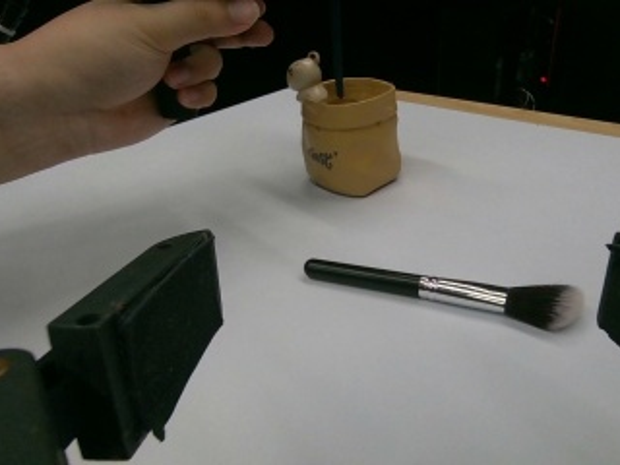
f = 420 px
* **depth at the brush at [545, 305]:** 19.8 centimeters
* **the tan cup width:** 7.4 centimeters
